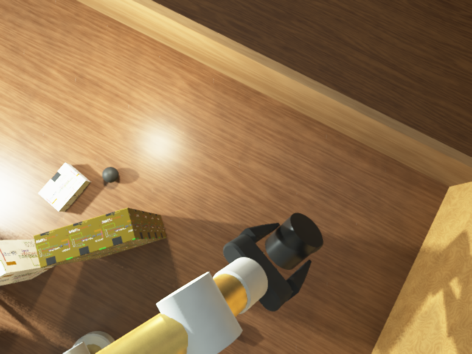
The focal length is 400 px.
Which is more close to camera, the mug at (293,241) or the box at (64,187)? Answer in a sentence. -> In the depth comparison of the mug at (293,241) and the box at (64,187), the closer one is the mug.
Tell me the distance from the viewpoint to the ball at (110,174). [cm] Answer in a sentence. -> The camera sees the ball at (110,174) at a depth of 98.7 centimeters.
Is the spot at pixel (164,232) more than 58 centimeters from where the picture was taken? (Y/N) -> Y
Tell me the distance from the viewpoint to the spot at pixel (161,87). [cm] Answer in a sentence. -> The distance from the camera to the spot at pixel (161,87) is 105.5 centimeters.
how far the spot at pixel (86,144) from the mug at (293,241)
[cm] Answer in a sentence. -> From the spot at pixel (86,144) to the mug at (293,241) it is 61.5 centimeters.
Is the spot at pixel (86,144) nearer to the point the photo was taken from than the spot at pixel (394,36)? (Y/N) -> Y
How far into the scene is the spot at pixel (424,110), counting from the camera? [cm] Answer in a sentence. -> Looking through the camera, the spot at pixel (424,110) is about 178.7 centimeters away.
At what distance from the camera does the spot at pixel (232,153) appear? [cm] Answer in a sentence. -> Looking through the camera, the spot at pixel (232,153) is about 102.6 centimeters away.
